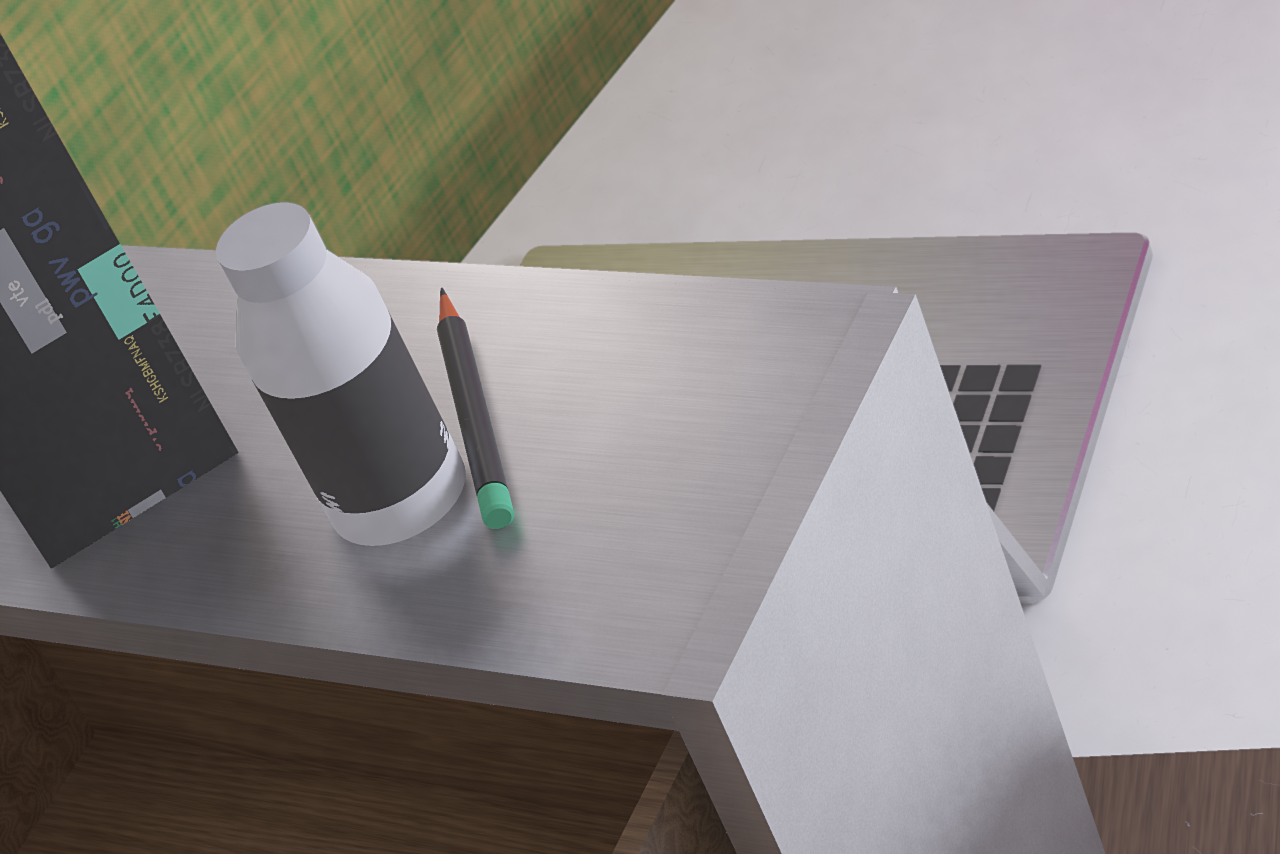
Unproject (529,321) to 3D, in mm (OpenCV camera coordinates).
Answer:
(-37, -35, 980)

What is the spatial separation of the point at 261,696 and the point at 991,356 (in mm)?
429

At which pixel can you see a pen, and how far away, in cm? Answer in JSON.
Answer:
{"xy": [473, 417], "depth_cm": 93.6}

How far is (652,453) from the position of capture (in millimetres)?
912

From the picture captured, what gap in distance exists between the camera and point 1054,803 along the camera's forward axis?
1.063 metres

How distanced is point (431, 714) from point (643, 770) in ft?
0.260

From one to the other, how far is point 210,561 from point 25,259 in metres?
0.115

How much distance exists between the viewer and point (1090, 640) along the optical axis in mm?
1196

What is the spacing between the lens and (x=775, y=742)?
34.00 inches

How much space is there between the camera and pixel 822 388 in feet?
2.979

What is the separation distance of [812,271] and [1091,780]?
1.145 feet

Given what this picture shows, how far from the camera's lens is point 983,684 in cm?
99.7

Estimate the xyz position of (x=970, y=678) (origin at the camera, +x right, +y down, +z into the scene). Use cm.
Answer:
(11.1, 8.5, 98.7)

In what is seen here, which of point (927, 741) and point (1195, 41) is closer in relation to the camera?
point (927, 741)

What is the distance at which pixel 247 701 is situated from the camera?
1040 millimetres

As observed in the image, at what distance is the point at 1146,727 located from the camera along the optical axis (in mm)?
1154

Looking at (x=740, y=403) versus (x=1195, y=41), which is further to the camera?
(x=1195, y=41)

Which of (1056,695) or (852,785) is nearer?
(852,785)
